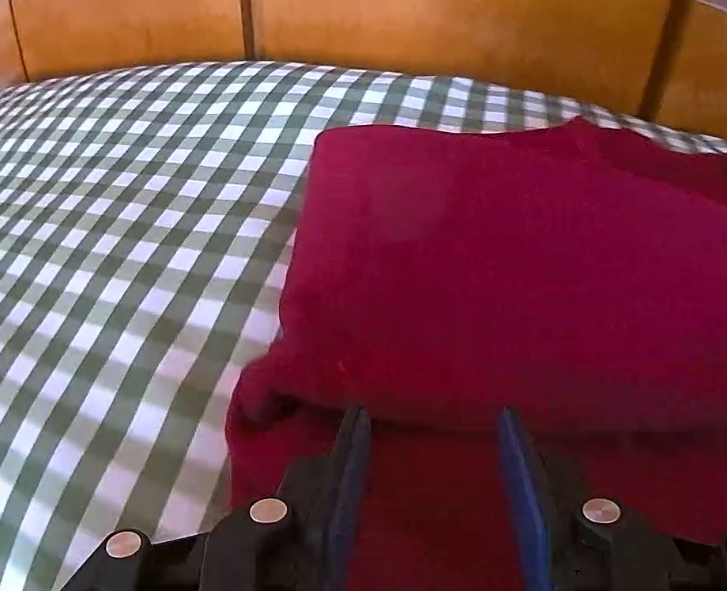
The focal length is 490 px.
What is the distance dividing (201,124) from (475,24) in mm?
226

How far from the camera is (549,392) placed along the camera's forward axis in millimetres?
155

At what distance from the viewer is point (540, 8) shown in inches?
12.53

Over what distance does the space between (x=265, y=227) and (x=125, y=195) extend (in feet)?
0.35

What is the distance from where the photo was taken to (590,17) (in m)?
0.31

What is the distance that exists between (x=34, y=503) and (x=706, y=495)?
0.25 m

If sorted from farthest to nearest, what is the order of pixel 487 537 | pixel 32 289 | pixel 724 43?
pixel 724 43 > pixel 32 289 > pixel 487 537

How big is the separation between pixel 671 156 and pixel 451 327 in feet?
0.66

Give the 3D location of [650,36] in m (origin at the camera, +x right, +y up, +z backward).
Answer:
(0.223, 0.212, -0.302)

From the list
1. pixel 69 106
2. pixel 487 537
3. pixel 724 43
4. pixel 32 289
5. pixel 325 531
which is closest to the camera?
pixel 325 531

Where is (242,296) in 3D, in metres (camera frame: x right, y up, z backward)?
(-0.056, 0.000, -0.219)

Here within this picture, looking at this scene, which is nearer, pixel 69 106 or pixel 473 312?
pixel 473 312

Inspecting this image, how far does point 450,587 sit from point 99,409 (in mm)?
150

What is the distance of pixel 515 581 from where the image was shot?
0.12 meters

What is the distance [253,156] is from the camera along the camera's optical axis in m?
0.30

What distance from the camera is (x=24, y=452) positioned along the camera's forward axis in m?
0.16

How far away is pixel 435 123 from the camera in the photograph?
30.5cm

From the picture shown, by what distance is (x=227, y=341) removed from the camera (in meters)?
0.20

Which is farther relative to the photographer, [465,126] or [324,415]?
[465,126]

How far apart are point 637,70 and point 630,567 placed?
0.40 meters

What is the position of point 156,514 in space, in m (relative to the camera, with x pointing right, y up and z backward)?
(-0.076, -0.076, -0.150)

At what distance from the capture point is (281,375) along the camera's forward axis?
162mm
